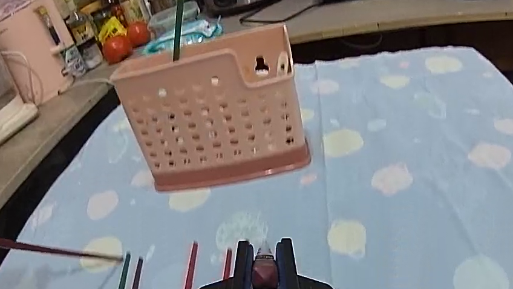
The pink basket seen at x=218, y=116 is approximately 18.2 cm in width.
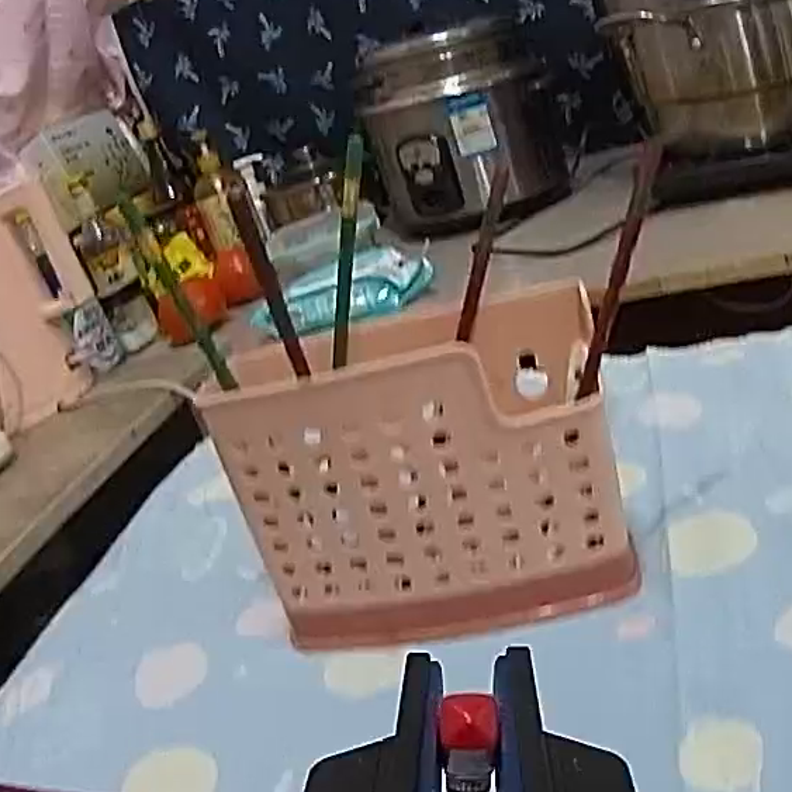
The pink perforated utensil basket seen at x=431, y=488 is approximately 18.2 cm in width.
